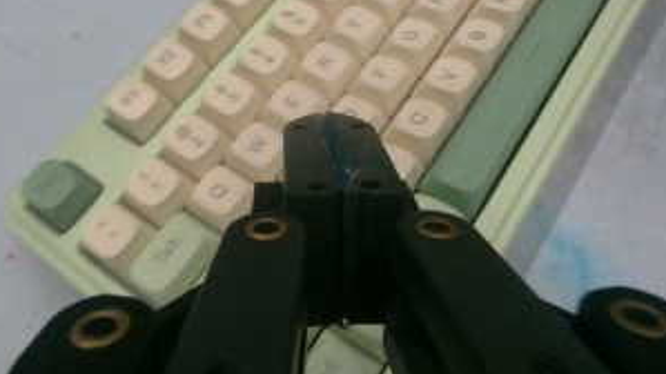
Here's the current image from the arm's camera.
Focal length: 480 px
how far and which way, in camera directions (left/right, up/down, forward/back), is the green space bar located at (459, 179) from the Ctrl key located at (61, 190)?
(A) left: 119 mm, then up: 3 mm, then back: 12 mm
(B) right: 119 mm, then up: 3 mm, then back: 12 mm
Answer: (B)
Moving the keyboard located at (437, 27) toward the Ctrl key: is that a move to the left or to the right in this view?
(A) left
(B) right
Answer: (A)
Does the green space bar need to move down or up in the image so that it reaches the keyboard located at (437, 27)?
(A) up
(B) down
Answer: (A)
Does the Ctrl key exceed the width that fits between gripper fingers opened to 30 mm?
(A) No
(B) Yes
Answer: (A)
